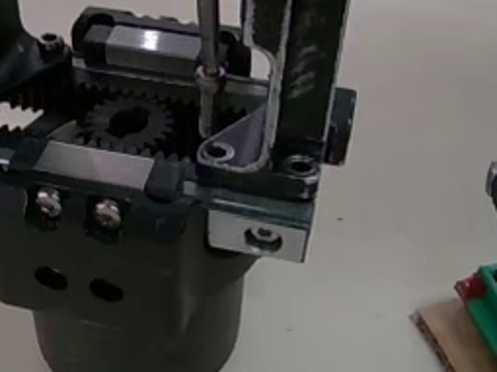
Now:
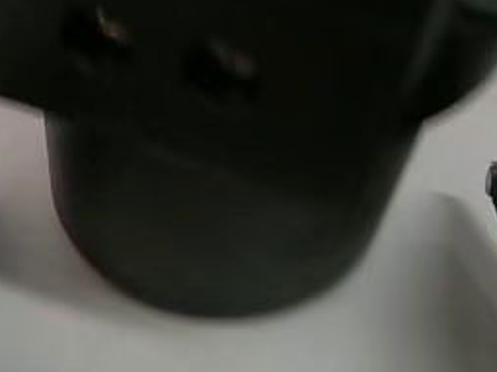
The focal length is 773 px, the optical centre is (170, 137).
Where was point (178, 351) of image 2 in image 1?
out of view
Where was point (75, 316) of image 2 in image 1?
out of view
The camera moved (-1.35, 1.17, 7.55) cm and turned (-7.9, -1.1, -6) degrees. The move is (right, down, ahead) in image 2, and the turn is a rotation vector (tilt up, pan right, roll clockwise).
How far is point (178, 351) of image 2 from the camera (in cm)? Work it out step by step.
In image 1: out of view, so can't triangulate
Estimated depth ~ 9.4 cm
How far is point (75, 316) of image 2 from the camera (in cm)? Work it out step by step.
In image 1: out of view, so can't triangulate
Estimated depth ~ 9.7 cm
